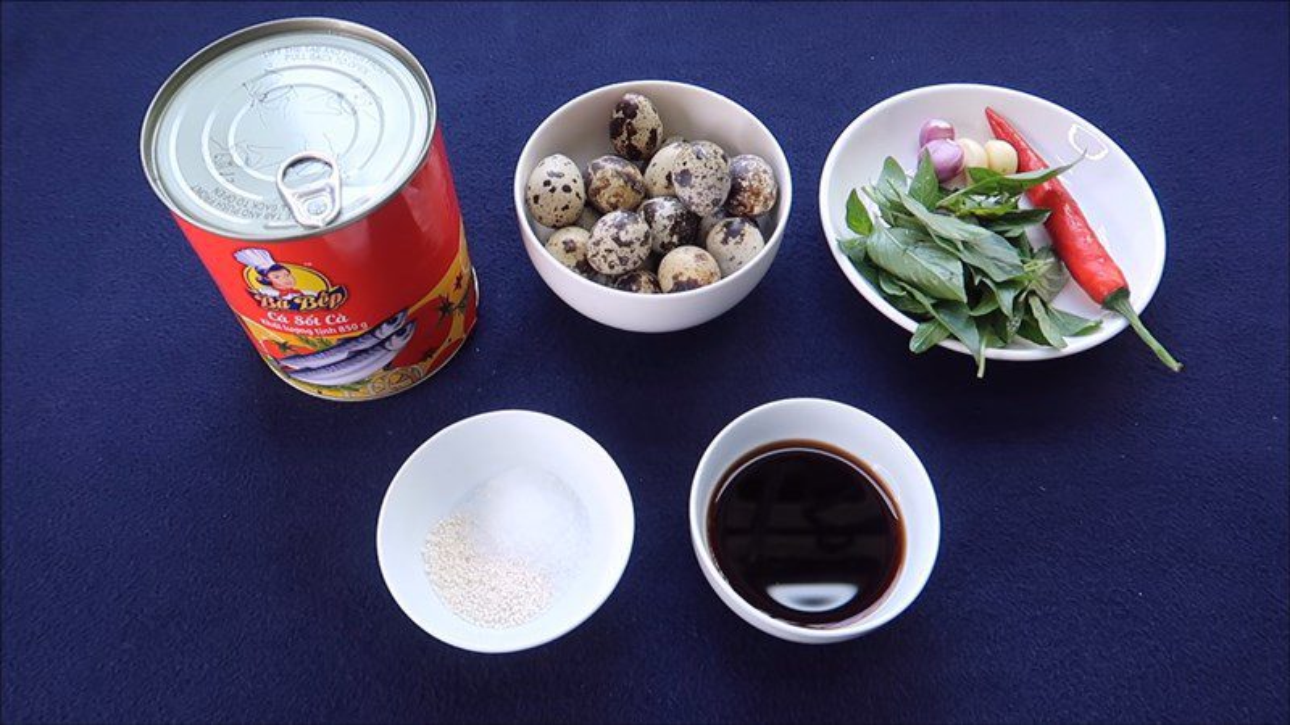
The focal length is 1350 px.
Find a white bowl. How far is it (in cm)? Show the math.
Position in the image: (1052, 142)
Edge pixels: (842, 136), (1161, 245)
Apparent size = √((1161 - 842)² + (245 - 136)²) = 337 px
Actual size ≈ 14.7 cm
Depth = focal length · actual size / apparent size = 1350 · 14.7 / 337 = 58.9 cm
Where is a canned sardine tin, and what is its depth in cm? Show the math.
Position in the image: (318, 202)
Edge pixels: (234, 34), (408, 385)
Apparent size = √((408 - 234)² + (385 - 34)²) = 392 px
Actual size ≈ 13.9 cm
Depth = focal length · actual size / apparent size = 1350 · 13.9 / 392 = 47.9 cm
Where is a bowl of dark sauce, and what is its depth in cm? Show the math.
Position in the image: (813, 521)
Edge pixels: (707, 453), (919, 588)
Apparent size = √((919 - 707)² + (588 - 453)²) = 251 px
Actual size ≈ 9.4 cm
Depth = focal length · actual size / apparent size = 1350 · 9.4 / 251 = 50.6 cm
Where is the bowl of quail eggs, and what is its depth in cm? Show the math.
Position in the image: (653, 203)
Edge pixels: (515, 203), (789, 203)
Apparent size = 789 - 515 = 274 px
Actual size ≈ 10.9 cm
Depth = focal length · actual size / apparent size = 1350 · 10.9 / 274 = 53.7 cm
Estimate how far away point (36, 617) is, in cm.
52.6
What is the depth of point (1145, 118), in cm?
63.9
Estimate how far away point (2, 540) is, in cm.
54.1
